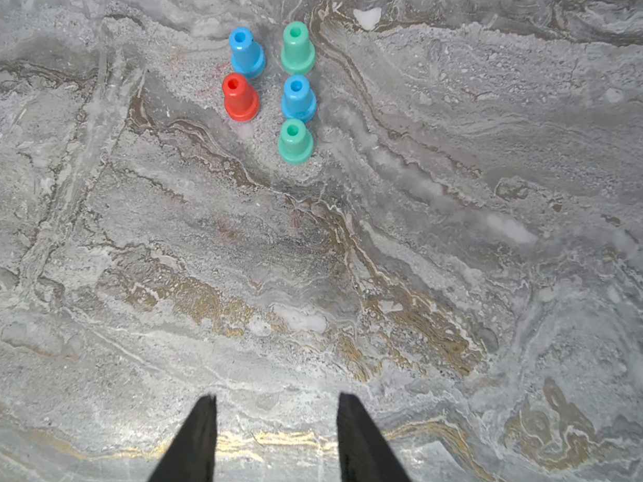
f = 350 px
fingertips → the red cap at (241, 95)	20cm.
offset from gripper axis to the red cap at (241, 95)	3cm to the left; 5cm up.
